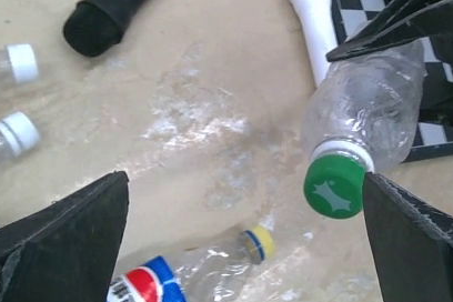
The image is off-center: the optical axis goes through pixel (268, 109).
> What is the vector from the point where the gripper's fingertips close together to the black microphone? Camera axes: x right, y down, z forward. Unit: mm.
(-138, -100, 224)
